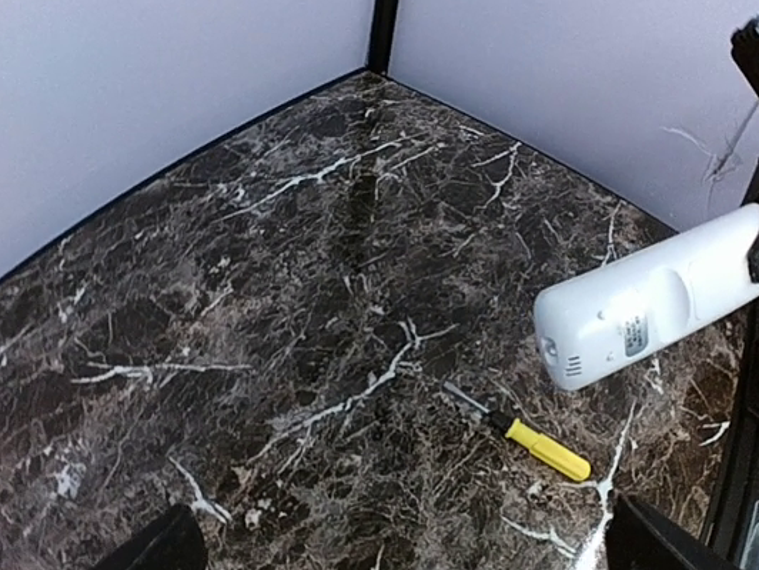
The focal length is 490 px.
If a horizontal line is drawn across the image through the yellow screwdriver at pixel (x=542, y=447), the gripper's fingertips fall below it.
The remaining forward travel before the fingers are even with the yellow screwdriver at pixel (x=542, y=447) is 22 centimeters.
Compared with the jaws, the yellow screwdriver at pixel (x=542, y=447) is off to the right.
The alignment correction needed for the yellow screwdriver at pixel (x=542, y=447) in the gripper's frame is 12 centimeters to the right and 20 centimeters down.
